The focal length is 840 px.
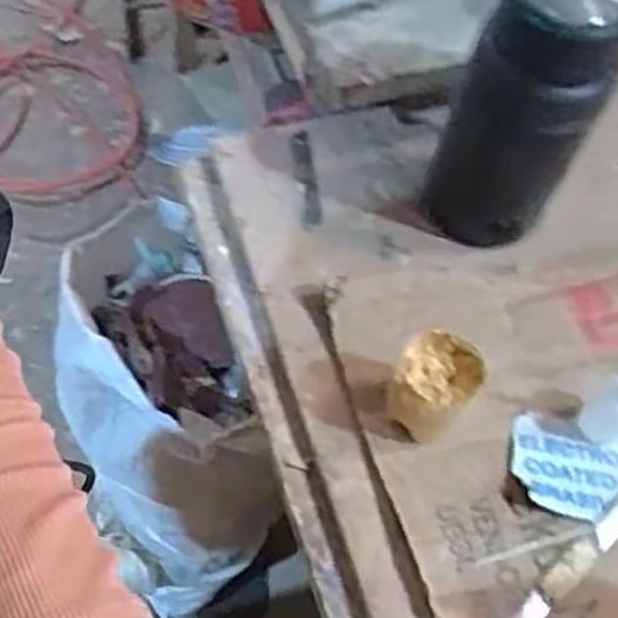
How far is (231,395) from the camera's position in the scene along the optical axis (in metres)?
0.854

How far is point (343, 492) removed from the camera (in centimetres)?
56.2

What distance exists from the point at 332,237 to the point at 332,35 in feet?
0.519

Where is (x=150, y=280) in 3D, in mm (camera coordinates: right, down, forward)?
(-183, -32, 963)

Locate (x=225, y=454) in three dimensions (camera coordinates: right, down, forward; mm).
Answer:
(-84, 146, 829)

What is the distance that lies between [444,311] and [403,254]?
0.231 ft

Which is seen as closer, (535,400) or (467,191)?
(535,400)

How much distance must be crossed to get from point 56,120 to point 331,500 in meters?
1.462

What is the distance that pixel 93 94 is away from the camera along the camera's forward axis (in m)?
1.843

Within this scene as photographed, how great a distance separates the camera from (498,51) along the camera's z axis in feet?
1.942

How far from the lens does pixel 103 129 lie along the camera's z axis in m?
1.762

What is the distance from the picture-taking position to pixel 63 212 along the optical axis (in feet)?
5.259

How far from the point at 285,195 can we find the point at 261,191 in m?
0.020

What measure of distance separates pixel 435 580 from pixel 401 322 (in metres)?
0.192

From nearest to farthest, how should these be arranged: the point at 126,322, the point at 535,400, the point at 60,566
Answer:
the point at 60,566, the point at 535,400, the point at 126,322

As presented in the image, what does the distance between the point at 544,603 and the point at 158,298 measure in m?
0.562

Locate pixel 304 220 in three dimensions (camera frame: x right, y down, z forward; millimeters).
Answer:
(-5, -69, 686)

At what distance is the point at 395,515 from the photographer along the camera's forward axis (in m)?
0.550

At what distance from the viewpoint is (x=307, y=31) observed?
26.91 inches

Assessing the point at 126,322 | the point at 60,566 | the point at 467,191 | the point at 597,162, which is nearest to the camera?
the point at 60,566

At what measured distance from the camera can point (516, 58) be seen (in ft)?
1.923

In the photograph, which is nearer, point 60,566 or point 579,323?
point 60,566

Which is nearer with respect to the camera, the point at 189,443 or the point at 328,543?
the point at 328,543
